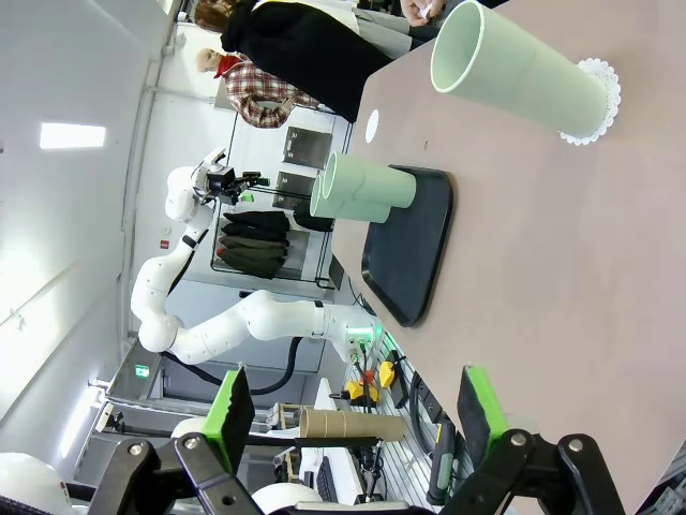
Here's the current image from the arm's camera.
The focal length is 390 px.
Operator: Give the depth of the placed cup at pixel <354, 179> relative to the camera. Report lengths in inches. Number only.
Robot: 25.6
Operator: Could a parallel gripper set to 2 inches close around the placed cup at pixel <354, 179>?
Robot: Nope.
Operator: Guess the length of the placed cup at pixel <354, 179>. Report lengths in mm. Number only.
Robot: 171
